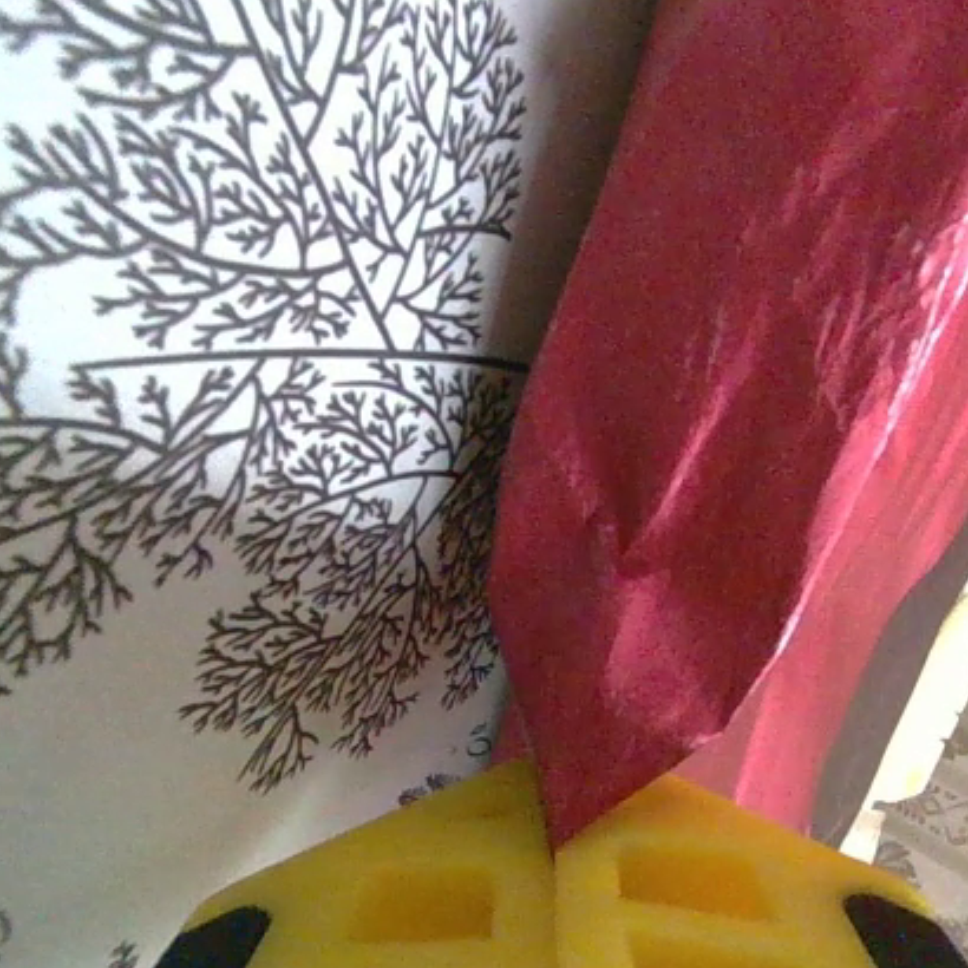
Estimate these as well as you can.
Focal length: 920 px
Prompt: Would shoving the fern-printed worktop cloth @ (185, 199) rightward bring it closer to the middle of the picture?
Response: yes

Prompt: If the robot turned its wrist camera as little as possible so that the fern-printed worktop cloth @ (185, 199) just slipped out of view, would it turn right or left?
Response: right

